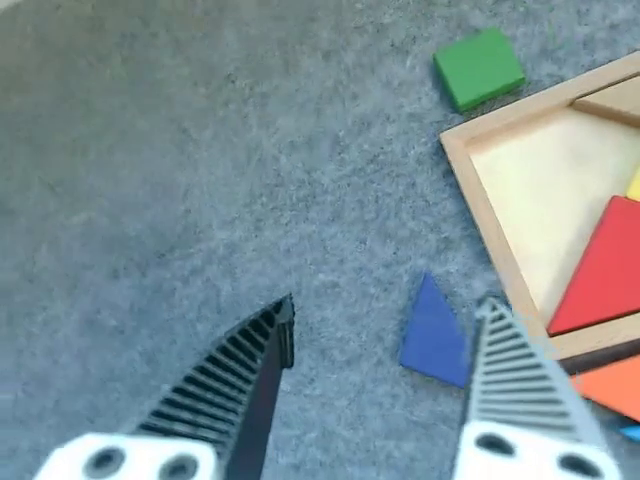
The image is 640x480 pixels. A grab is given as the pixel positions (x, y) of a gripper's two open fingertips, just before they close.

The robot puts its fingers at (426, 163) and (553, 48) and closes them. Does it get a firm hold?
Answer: No

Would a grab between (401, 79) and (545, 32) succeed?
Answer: Yes

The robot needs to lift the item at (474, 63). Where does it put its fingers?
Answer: [[424, 96], [533, 47]]

